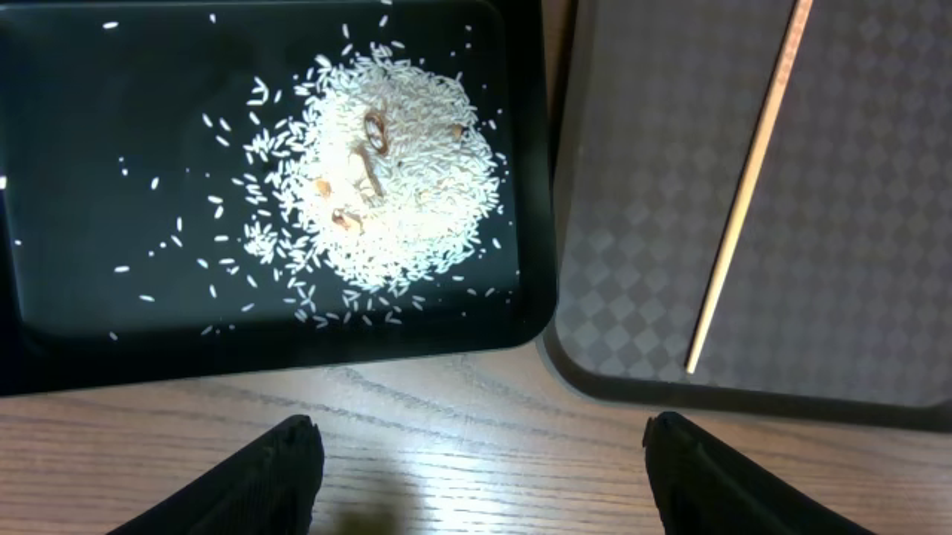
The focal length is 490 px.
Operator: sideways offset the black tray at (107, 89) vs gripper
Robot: Probably 18.3 centimetres to the left.
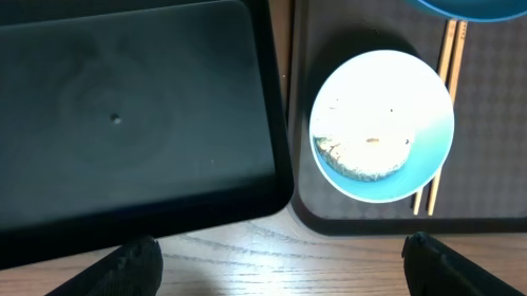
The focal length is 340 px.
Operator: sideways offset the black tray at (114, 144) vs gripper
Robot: Probably 13.9 centimetres to the left.
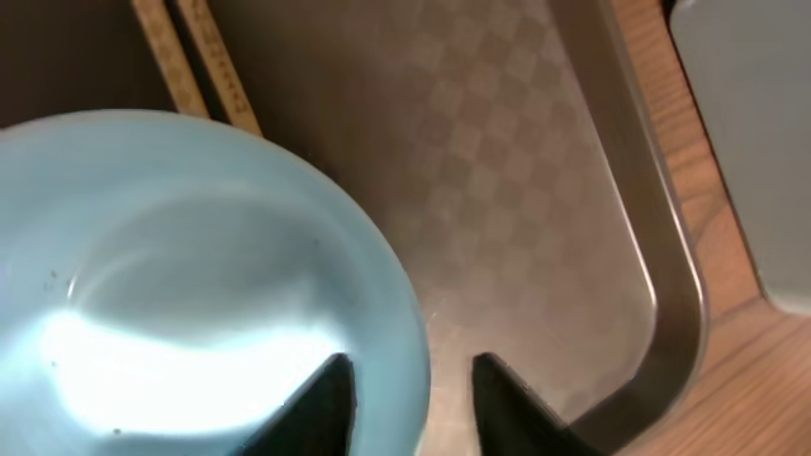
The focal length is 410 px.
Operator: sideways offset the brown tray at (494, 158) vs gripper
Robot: Probably 3.5 centimetres to the right.
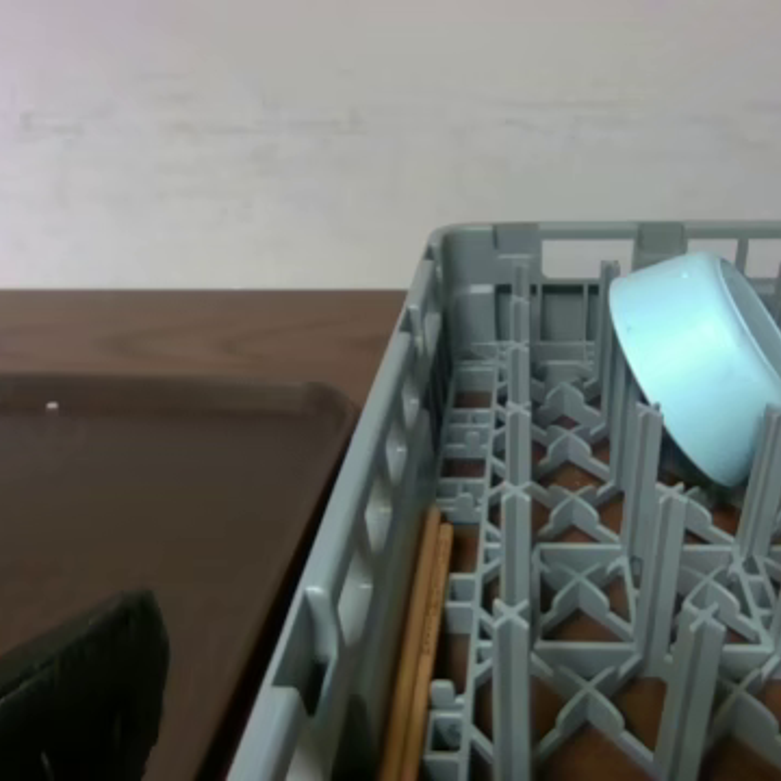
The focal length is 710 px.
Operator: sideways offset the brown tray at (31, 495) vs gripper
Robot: Probably 25.8 centimetres to the left.
